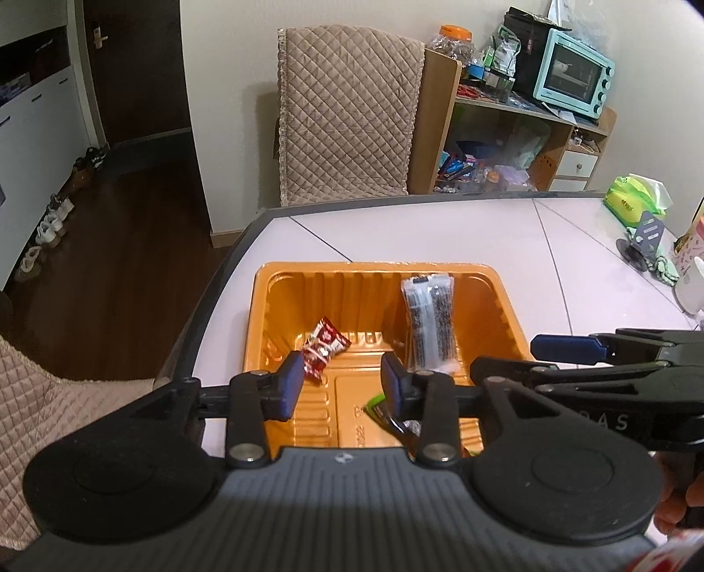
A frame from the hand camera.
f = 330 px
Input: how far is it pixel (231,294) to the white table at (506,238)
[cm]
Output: About 37.7 centimeters.
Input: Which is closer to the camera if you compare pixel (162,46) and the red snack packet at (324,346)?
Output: The red snack packet at (324,346).
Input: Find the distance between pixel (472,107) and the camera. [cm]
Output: About 120.1 centimeters.
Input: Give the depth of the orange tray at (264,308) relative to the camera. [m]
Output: About 0.238 meters.
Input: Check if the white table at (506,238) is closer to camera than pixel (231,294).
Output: Nope.
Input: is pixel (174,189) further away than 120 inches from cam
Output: Nope.
